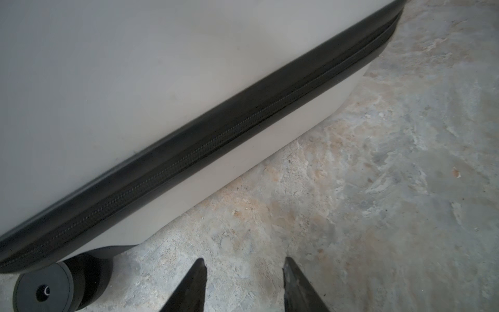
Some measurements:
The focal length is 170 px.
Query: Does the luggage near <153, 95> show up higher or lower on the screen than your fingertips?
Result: The luggage near <153, 95> is higher in the camera image.
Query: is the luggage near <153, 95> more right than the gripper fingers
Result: nope
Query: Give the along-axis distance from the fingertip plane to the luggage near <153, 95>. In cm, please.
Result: Something like 1.3 centimeters.
